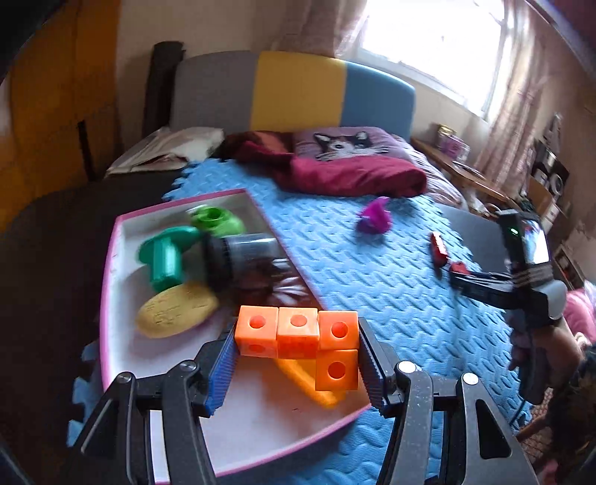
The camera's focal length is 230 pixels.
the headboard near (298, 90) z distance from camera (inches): 30
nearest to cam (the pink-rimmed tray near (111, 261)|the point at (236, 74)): pink-rimmed tray near (111, 261)
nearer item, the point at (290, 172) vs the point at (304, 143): point at (290, 172)
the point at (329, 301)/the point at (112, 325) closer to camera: point at (112, 325)
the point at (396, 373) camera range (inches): 3
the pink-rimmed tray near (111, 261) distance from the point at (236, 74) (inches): 37
